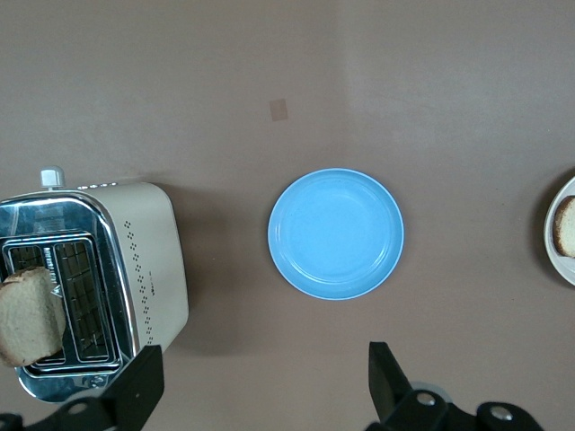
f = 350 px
Q: Relative to the gripper in the camera image, which side does the toaster occupy, right or left?
A: left
Q: A person stands in front of the camera, facing it. Which of their hands, right or left, is farther from the toaster?
A: left
